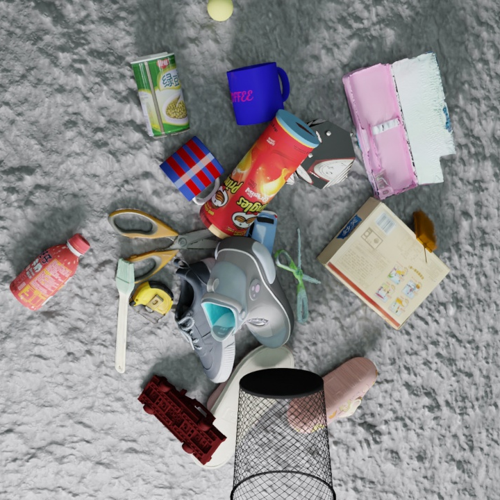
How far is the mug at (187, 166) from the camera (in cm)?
104.0
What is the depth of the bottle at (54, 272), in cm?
102.3
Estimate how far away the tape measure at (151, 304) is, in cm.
109.2
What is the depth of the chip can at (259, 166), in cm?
101.7
